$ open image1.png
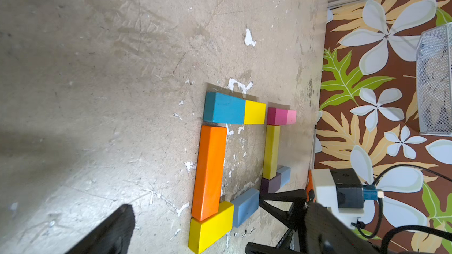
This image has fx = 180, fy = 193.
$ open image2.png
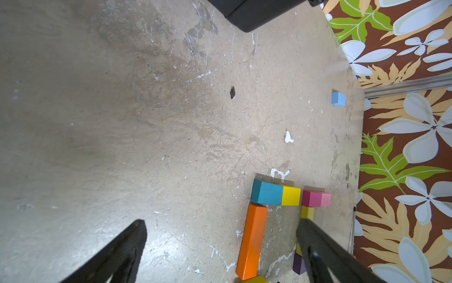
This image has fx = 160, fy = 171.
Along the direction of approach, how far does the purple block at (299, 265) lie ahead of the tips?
10.9 centimeters
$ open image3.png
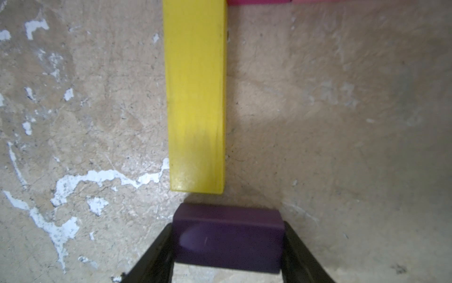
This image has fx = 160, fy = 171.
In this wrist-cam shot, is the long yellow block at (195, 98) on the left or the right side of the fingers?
left
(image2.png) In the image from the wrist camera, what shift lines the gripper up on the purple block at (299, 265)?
right 14.6 centimeters; down 25.8 centimeters
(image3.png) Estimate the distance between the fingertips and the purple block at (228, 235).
1.2 centimeters
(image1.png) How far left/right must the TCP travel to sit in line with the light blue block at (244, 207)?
right 2.9 centimeters
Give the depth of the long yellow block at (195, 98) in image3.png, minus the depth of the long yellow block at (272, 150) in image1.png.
-23.9 centimeters
